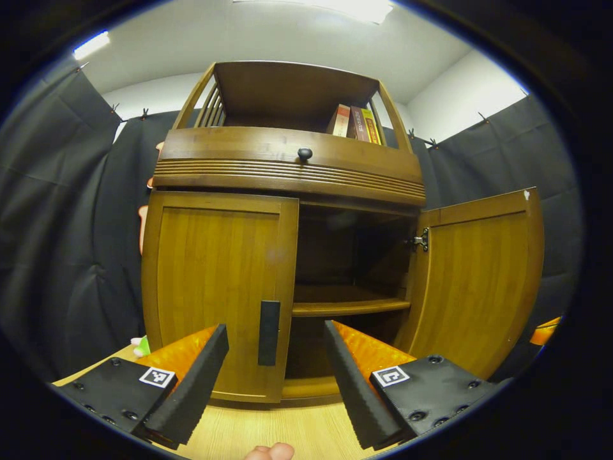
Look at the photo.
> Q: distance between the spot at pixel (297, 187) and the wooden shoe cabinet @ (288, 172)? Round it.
0.04 meters
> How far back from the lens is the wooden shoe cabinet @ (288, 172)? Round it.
0.36 meters
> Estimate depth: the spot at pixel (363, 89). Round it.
0.59 meters
